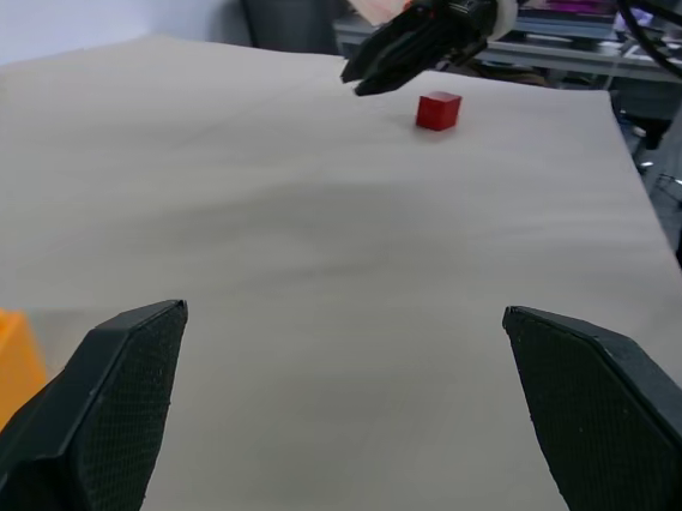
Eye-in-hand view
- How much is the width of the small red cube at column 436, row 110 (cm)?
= 4.5
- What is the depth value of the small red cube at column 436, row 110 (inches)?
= 18.9
